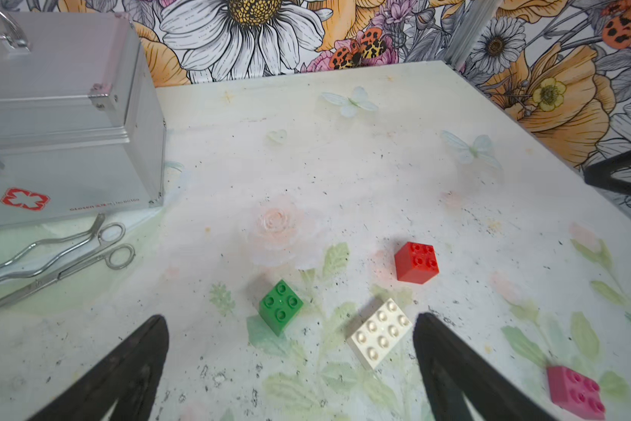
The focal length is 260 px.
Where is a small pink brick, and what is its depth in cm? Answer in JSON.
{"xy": [574, 389], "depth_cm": 25.2}
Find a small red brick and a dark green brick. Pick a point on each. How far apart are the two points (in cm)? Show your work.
Small red brick: pixel (415, 258), depth ≈ 29.4 cm
Dark green brick: pixel (280, 304), depth ≈ 24.9 cm
Difference across the image ≈ 15.5 cm
Depth difference = 29.4 - 24.9 = 4.5 cm
Distance = √(difference across the image² + depth difference²) = √(15.5² + 4.5²) = 16.1 cm
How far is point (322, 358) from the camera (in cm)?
26.1
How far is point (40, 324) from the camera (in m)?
0.25
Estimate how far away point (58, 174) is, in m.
0.26
